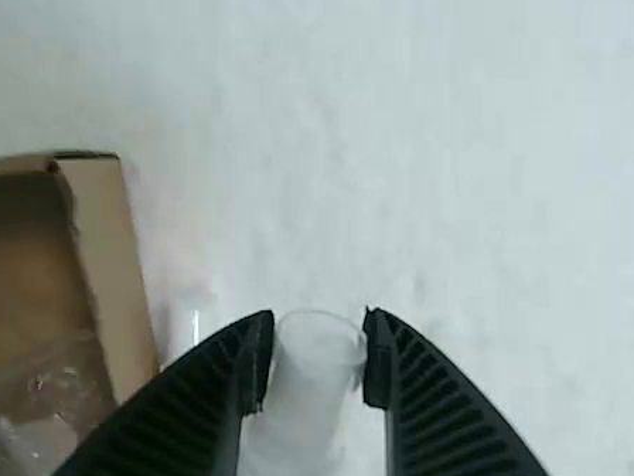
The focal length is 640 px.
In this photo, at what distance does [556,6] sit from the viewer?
0.195 m

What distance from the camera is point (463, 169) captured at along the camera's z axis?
7.97 inches

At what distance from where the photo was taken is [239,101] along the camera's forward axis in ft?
0.674

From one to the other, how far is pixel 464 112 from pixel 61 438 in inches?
6.88

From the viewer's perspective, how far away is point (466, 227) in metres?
0.206

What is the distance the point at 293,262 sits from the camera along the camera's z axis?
21.1 centimetres

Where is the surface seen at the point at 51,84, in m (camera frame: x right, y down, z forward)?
(-0.085, -0.049, 0.210)

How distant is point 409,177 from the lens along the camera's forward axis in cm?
20.4

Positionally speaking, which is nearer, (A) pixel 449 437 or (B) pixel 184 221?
(A) pixel 449 437

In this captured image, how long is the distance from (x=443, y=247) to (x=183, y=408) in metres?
0.123

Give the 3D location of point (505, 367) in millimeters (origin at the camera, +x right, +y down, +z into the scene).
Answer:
(64, 44, 213)

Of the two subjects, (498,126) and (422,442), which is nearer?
(422,442)

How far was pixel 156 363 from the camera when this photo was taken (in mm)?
217

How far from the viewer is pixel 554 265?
0.675 ft

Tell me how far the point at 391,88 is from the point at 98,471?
0.482 feet

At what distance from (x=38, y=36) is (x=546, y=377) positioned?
199 mm

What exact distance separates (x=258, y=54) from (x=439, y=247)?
0.276 feet

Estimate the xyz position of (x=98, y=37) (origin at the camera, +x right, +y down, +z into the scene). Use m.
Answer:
(-0.069, -0.063, 0.207)

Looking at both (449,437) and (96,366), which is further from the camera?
(96,366)

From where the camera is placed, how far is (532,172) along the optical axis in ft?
0.660

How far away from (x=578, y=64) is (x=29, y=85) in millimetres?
173
